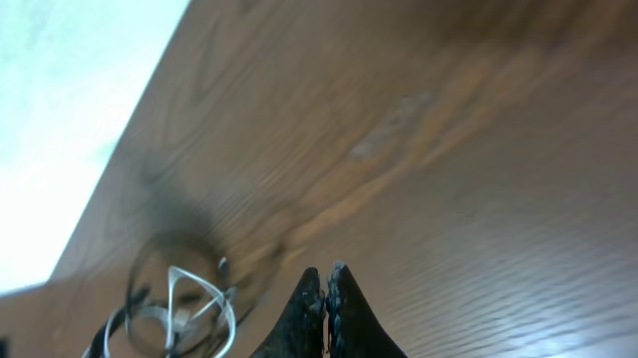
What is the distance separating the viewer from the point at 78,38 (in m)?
0.398

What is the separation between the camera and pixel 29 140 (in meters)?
0.491

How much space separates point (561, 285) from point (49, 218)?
86.5 cm

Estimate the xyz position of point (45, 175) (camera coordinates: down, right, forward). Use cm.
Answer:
(-0.5, -48.5, 57.2)

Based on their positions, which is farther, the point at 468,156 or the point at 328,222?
the point at 328,222

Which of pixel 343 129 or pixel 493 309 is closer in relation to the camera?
pixel 493 309

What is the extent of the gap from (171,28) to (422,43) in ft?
1.180

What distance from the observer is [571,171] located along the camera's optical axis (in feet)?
0.658

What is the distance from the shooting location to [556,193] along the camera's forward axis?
20.6 centimetres

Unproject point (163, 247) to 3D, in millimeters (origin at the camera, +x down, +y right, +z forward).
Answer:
(107, -244, 509)

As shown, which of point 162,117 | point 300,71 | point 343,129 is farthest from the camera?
point 162,117

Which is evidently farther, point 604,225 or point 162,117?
point 162,117

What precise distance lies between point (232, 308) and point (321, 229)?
0.187 meters

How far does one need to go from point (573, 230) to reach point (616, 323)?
57mm

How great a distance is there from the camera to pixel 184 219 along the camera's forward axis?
0.467m

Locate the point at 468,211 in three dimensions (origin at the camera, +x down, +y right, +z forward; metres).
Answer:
(0.024, 0.109, 0.238)

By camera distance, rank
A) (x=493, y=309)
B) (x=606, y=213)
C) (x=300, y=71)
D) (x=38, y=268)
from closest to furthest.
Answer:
(x=606, y=213), (x=493, y=309), (x=300, y=71), (x=38, y=268)

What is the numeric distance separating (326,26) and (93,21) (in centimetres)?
29.9

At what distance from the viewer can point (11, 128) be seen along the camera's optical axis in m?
0.460

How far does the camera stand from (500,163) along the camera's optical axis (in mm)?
224

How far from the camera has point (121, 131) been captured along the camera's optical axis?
566 millimetres

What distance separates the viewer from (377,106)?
0.275 metres

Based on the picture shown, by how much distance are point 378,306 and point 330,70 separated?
217mm
